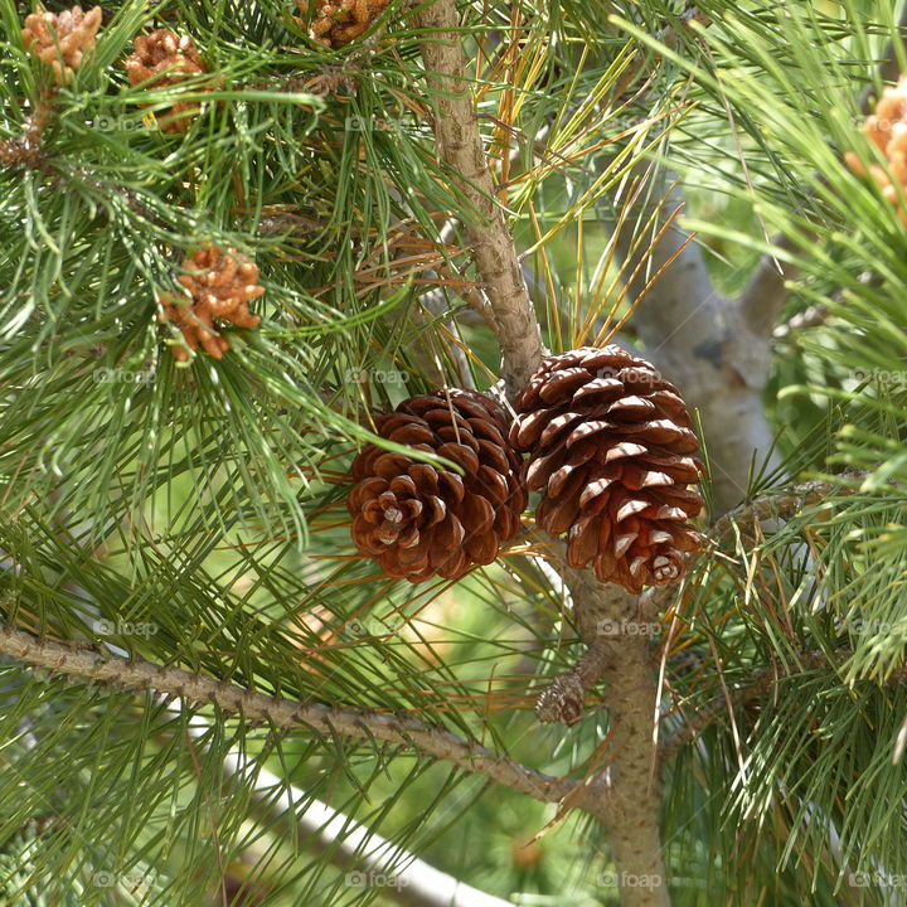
Actual length of the mature pine cone @ x=612, y=465, please. Reply in plain English. -> It comes to about 7.8 cm.
width of the mature pine cone @ x=612, y=465? Reply in plain English. -> Somewhere near 5.4 cm.
At what distance from the camera does the mature pine cone @ x=612, y=465 appear? Reply in plain English. -> 57.0 cm or so.
